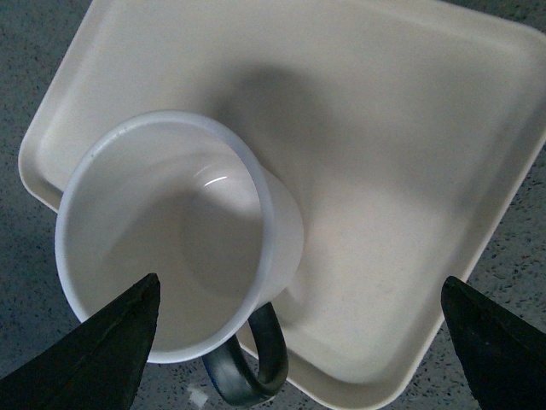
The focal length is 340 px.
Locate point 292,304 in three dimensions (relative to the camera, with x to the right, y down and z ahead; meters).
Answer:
(0.010, 0.053, 0.189)

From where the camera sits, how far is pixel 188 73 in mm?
231

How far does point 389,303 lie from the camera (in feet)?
0.577

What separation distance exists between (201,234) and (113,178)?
71 mm

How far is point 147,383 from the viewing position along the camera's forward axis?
0.208 m

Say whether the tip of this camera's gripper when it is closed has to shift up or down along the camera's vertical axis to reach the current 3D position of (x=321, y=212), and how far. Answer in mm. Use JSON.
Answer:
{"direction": "up", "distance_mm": 21}

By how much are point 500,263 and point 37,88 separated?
33.9 centimetres

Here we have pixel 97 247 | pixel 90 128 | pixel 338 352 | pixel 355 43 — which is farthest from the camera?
pixel 90 128

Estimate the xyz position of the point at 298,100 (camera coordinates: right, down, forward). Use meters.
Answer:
(0.015, -0.066, 0.206)

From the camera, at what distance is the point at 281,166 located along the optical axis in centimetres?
20.3

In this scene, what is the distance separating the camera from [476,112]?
17.8 cm

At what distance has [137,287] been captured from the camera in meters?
0.090

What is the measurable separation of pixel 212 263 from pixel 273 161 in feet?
0.233

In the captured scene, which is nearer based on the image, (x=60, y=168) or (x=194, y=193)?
(x=194, y=193)

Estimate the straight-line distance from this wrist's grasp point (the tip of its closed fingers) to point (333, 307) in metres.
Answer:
0.092

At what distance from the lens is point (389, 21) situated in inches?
7.79

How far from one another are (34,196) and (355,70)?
9.65 inches

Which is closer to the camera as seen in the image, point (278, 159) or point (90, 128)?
point (278, 159)

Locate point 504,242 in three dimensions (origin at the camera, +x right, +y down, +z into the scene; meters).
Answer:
(0.114, 0.016, 0.166)

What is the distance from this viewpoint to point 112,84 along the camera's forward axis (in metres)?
0.247

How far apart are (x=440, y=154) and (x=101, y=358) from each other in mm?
177

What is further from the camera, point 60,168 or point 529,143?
point 60,168

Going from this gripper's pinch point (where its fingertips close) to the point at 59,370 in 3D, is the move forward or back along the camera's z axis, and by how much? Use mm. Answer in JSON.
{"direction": "back", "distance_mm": 38}

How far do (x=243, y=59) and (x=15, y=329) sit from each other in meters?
0.248

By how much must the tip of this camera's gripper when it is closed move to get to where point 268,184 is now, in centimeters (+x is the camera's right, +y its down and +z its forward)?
(-1.0, -3.1, 2.1)

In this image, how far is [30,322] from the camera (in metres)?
0.239

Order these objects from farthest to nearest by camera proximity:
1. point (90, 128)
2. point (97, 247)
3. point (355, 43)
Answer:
point (90, 128), point (355, 43), point (97, 247)
